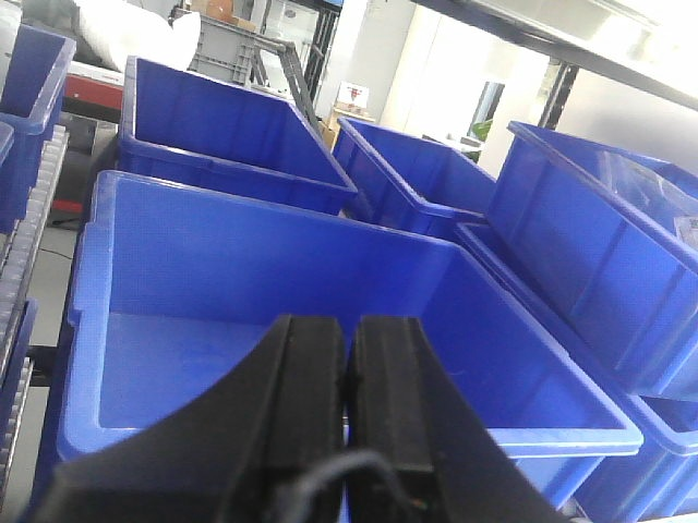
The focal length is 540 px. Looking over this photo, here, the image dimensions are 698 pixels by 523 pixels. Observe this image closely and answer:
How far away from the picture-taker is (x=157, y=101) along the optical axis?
106.5 centimetres

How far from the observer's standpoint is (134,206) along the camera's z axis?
22.37 inches

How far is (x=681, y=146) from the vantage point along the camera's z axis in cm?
105.4

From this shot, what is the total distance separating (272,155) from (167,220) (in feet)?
1.95

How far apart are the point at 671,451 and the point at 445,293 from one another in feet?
0.99

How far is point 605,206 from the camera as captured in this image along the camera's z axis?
0.66 meters

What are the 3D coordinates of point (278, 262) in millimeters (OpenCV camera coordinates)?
(-71, 31, 663)

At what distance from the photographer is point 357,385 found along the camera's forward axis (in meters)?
0.10

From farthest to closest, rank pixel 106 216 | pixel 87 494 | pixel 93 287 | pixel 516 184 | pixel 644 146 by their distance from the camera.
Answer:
pixel 644 146
pixel 516 184
pixel 106 216
pixel 93 287
pixel 87 494

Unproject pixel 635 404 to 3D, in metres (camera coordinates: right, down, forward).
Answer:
(0.321, 0.181, 0.588)

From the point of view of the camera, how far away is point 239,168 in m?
0.77

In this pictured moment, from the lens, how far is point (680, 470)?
0.57m

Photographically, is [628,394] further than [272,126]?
No

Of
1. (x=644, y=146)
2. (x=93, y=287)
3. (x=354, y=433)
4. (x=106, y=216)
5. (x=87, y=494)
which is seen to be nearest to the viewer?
(x=87, y=494)

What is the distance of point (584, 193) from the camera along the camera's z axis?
2.284ft

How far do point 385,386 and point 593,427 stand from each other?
20.28 inches

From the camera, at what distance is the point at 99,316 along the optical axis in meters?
0.36

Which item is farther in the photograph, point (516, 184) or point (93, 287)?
point (516, 184)

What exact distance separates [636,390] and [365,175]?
61.6 centimetres

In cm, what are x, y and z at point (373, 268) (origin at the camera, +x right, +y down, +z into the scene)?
(4.9, 4.2, 72.2)

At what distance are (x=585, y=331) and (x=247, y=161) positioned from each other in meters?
0.75

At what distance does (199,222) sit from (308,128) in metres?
0.50
